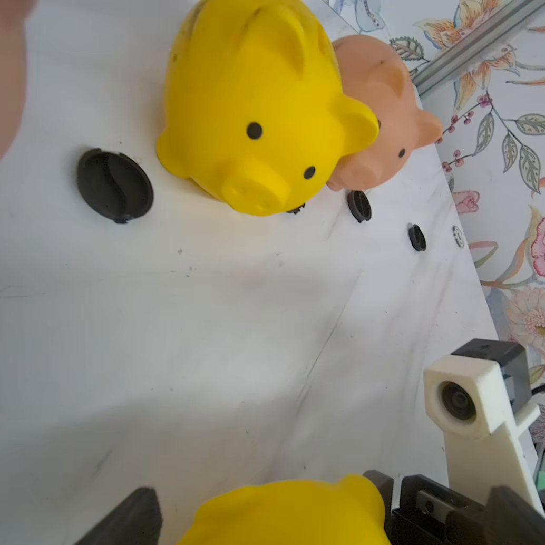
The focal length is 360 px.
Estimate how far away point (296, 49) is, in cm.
15.5
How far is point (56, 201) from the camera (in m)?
0.162
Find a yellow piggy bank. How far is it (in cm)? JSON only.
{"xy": [263, 124], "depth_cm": 16.6}
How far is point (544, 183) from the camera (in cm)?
65.5
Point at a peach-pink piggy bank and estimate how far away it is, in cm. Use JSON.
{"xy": [372, 69], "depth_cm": 25.5}
